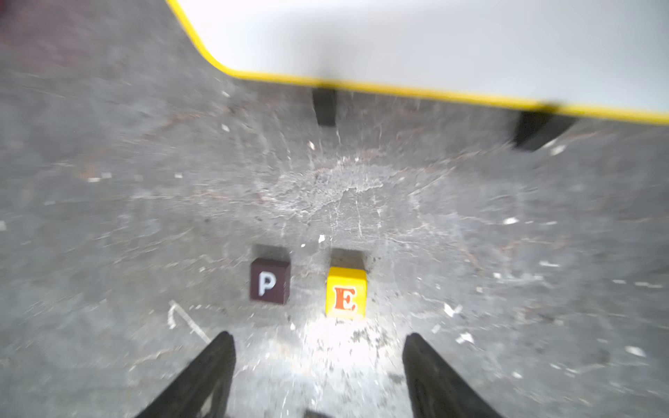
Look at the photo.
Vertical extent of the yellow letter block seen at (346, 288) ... 1.9 centimeters
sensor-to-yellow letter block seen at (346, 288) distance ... 17.2 centimeters
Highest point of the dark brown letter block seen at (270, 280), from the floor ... 1.5 centimeters
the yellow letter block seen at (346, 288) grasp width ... 2.9 centimeters
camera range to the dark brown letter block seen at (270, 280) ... 18.5 centimeters
